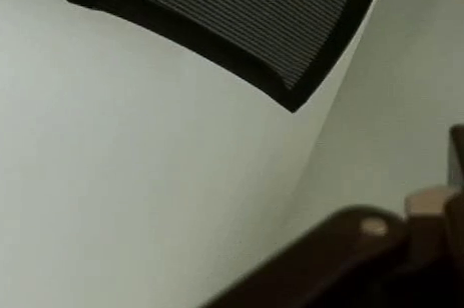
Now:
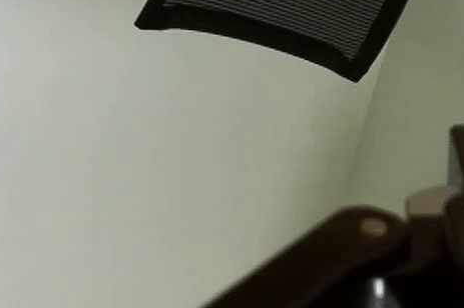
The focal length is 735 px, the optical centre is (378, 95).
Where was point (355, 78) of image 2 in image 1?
[292, 108]
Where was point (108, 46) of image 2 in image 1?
[36, 54]
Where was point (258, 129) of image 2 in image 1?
[182, 171]
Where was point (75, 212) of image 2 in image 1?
out of view
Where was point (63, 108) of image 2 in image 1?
out of view
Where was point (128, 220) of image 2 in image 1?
[24, 249]
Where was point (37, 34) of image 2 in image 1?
out of view
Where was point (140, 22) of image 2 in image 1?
out of view
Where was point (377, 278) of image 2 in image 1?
on the gripper
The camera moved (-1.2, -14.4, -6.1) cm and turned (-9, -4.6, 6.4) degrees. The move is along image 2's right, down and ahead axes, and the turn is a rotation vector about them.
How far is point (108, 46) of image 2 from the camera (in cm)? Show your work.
Match in image 1: (36, 54)
Lens distortion: small
Without the rotation = (36, 54) rotated by (9, 4.6, -6.4) degrees = (92, -25)
Shift in y = -25 - 46 = -71 px
Pixels from centre = -25 - 95 = -120 px
Depth = (focal length * move down - pixels from centre * move ahead) / shift = (735 * (-14.4) - (-120) * (-6.1)) / (-71) = (-10584 - 732) / (-71) = -11316 / (-71) = 159.4 cm
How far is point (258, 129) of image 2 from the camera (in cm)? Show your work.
Match in image 1: (182, 171)
Lens distortion: small
Without the rotation = (182, 171) rotated by (9, 4.6, -6.4) degrees = (248, 73)
Shift in y = 73 - 129 = -56 px
Pixels from centre = 73 - 95 = -22 px
Depth = (focal length * move down - pixels from centre * move ahead) / shift = (735 * (-14.4) - (-22) * (-6.1)) / (-56) = (-10584 - 134.2) / (-56) = -10718.2 / (-56) = 191.4 cm
